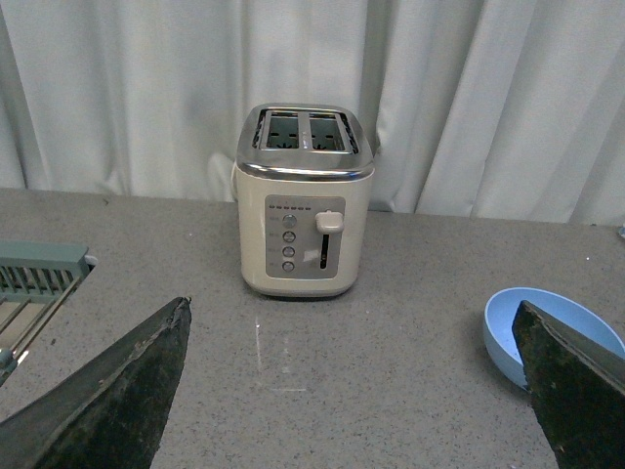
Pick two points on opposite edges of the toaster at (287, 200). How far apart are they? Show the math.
Actual size ≈ 14.1 cm
Opposite edges: (238, 200), (368, 200)
Apparent size = 368 - 238 = 130 px
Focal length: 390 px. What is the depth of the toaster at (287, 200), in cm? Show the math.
Distance from the camera = focal length * actual size / apparent size = 390 * 14.1 / 130 = 42.3 cm
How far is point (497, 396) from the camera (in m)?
0.395
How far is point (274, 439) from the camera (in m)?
0.344
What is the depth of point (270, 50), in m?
0.569
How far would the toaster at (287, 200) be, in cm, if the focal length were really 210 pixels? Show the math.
Distance from the camera = focal length * actual size / apparent size = 210 * 14.1 / 130 = 22.8 cm
